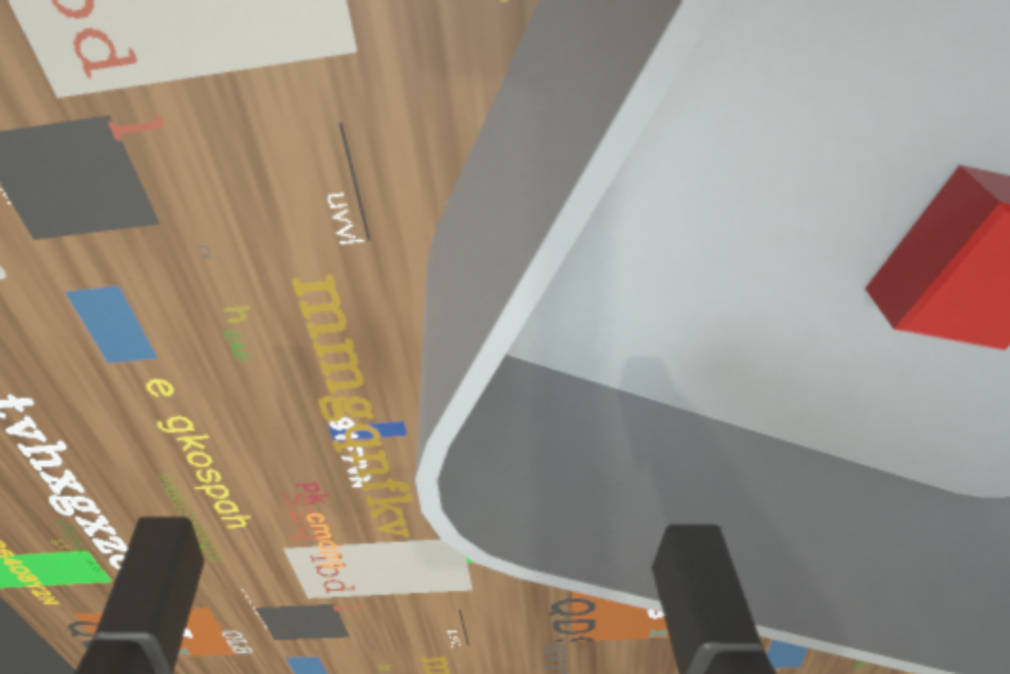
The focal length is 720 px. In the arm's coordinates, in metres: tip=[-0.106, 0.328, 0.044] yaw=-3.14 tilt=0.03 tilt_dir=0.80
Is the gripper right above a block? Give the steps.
Block: pixel (959, 265)
Spot straight below the gripper: (428, 504)
Offset right in the picture ≈ 0.107 m
Offset up in the picture ≈ 0.024 m
Picture right, in the arm's axes = (cos(yaw), sin(yaw)) = (cos(-3.14), sin(-3.14)) = (-1.000, -0.002)
Picture up, in the arm's axes = (-sin(yaw), cos(yaw)) = (0.002, -1.000)
Move = offset right × picture right + offset up × picture up = 0.107 × (-1.000, -0.002) + 0.024 × (0.002, -1.000) = (-0.107, -0.024) m
Goal = tip + move = (-0.106, 0.328) + (-0.107, -0.024) = (-0.213, 0.304) m
Length of the move = √((-0.107)² + (-0.024)²) = 0.110 m
Lined up (within 0.02 m)? 0.110 ≥ 0.02, so no
